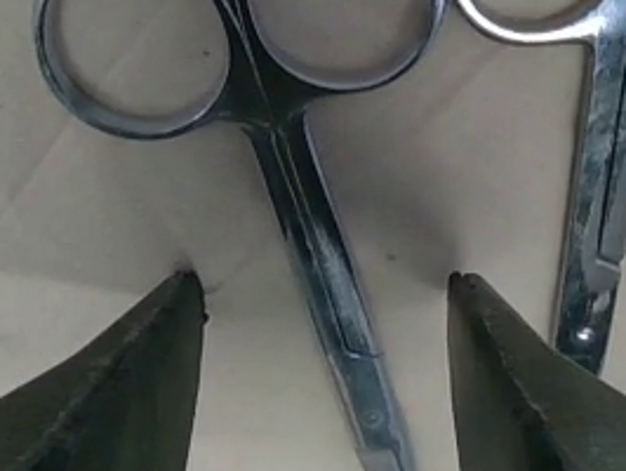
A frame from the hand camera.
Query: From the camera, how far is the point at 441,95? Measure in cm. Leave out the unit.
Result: 13.1
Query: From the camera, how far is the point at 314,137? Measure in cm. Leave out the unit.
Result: 13.5
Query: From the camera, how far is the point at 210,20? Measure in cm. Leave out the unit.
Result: 12.1
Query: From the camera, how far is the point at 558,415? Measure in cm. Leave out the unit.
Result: 9.0
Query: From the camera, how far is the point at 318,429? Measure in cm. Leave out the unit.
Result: 18.1
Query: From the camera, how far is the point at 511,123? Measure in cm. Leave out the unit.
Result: 13.5
